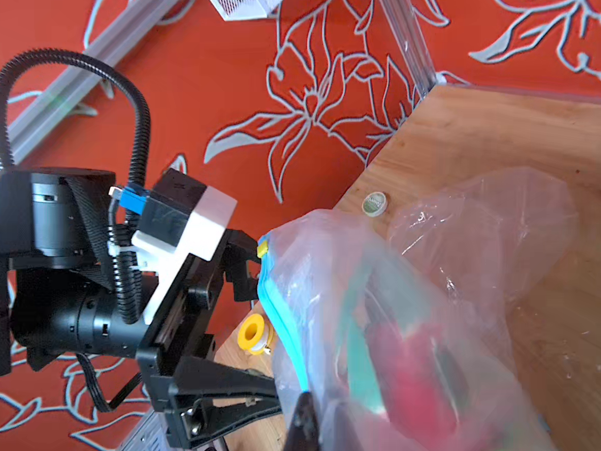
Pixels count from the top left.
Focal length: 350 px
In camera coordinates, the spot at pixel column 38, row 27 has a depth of 41.5 cm.
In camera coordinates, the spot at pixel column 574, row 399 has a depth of 33.0 cm.
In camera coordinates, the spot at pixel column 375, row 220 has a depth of 60.4 cm.
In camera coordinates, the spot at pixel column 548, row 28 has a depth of 47.6 cm.
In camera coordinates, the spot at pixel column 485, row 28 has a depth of 55.1 cm.
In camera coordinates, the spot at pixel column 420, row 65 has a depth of 70.8 cm.
